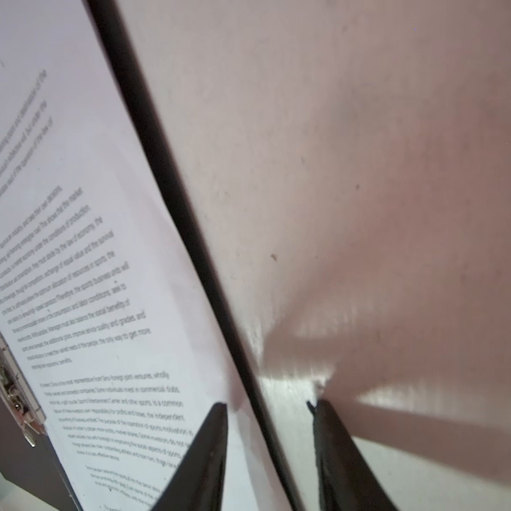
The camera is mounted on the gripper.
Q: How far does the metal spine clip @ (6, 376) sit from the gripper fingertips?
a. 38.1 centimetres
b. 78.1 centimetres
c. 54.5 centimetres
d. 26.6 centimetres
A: d
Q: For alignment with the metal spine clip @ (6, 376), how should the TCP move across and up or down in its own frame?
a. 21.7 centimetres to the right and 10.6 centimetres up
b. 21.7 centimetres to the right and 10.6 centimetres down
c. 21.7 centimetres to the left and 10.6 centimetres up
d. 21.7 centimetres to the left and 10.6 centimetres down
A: d
